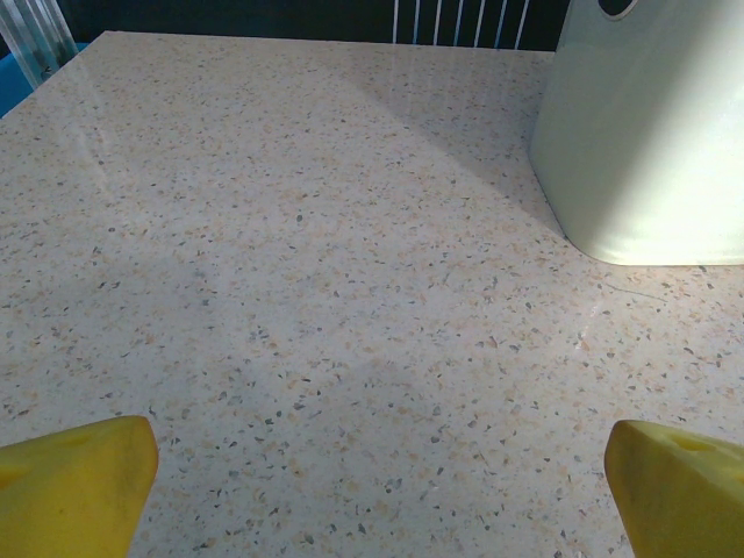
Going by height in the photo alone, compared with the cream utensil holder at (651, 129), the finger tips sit lower.
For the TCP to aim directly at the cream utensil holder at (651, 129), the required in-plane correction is 11 centimeters to the right and 4 centimeters up.
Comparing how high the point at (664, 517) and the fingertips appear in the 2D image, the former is lower.
